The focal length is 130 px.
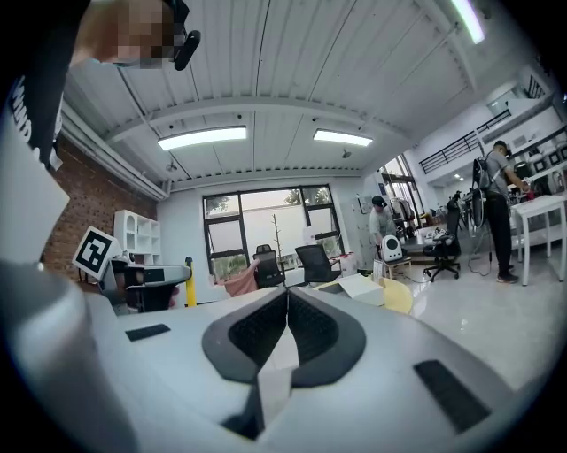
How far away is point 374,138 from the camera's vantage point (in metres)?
2.422

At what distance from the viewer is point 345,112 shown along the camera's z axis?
5.460 ft

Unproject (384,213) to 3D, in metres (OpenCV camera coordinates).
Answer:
(1.785, -0.175, 2.105)

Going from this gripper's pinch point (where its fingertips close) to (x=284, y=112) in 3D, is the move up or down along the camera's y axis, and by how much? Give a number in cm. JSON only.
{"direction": "up", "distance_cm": 172.6}

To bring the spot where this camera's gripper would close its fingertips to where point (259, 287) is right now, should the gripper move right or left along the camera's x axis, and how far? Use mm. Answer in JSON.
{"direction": "left", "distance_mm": 510}

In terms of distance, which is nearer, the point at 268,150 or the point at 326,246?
the point at 268,150

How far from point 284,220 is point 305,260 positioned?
1.678m

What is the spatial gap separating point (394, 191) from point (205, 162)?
21.495 feet

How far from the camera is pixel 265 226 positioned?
11.219ft

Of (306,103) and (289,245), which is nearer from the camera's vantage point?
(306,103)

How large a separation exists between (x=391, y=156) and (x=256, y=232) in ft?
13.574

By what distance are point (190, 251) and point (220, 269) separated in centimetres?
83.8

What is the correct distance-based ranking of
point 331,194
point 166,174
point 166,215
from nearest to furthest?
point 166,174 → point 166,215 → point 331,194

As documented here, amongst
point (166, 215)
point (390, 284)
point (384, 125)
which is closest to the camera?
point (390, 284)

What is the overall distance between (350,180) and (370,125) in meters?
2.259

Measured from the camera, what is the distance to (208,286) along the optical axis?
2.633 meters

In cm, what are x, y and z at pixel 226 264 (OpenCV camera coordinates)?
(-148.4, 103.3, 306.6)

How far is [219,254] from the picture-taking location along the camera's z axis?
305.7 cm

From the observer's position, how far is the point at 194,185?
9.258 ft

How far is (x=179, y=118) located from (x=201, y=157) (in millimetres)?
1162

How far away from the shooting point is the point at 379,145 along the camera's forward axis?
105.58 inches

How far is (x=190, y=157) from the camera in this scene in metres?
2.131

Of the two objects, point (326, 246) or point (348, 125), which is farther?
point (326, 246)

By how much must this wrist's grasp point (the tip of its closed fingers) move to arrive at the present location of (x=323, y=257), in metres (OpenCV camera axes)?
(0.542, 0.443, 1.735)

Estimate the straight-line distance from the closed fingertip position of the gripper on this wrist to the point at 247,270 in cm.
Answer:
236.8

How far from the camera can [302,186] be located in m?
3.865

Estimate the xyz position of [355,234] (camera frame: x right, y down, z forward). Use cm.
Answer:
(175.2, 27.2, 315.8)
